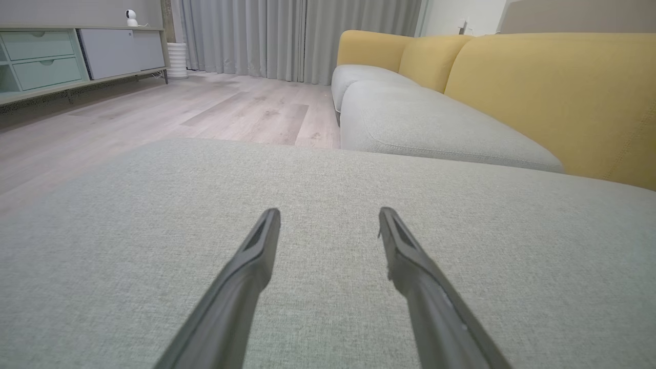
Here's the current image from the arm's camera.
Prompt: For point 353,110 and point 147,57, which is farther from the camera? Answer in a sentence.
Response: Comparing point 147,57 and point 353,110, the more distant object is point 147,57.

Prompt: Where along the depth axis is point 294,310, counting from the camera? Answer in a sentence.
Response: The distance between the camera and point 294,310 comes out to 17 cm.

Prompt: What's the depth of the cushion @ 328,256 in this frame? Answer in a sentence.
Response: In this image, the depth of the cushion @ 328,256 is roughly 21 cm.

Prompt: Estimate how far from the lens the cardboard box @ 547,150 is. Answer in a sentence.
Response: I can't answer that: there isn't a cardboard box in the photo.

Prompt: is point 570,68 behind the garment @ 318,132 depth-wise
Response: I can't tell, because I don't see any garment.

